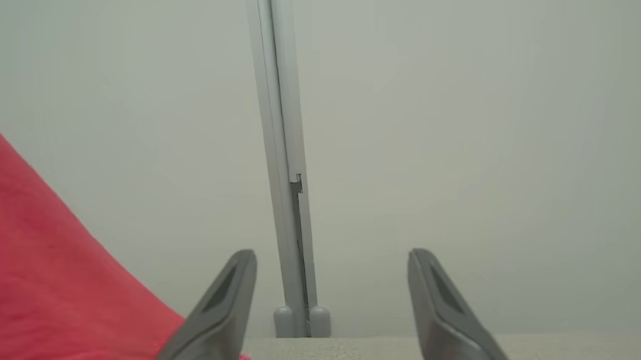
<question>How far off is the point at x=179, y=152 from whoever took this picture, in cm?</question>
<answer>~67.9 centimeters</answer>
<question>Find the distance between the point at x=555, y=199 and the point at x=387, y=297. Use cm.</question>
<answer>~32.9 centimeters</answer>
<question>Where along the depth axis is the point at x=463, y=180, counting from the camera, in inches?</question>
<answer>~24.7 inches</answer>
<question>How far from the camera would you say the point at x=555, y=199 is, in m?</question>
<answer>~0.610 meters</answer>
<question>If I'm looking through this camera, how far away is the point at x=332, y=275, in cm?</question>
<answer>~68.6 centimeters</answer>
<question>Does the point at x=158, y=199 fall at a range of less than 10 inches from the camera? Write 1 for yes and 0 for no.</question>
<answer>0</answer>
